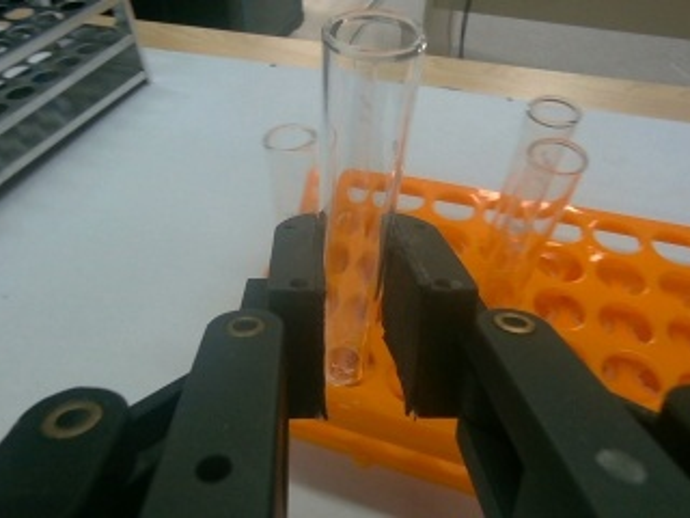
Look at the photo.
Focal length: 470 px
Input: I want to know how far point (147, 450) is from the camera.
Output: 0.064 m.
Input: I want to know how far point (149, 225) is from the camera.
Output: 0.274 m.
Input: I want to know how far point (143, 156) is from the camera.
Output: 0.320 m.
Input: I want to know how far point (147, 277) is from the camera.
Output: 0.246 m.
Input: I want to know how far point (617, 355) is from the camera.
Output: 0.161 m.
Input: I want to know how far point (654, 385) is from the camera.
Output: 0.155 m.
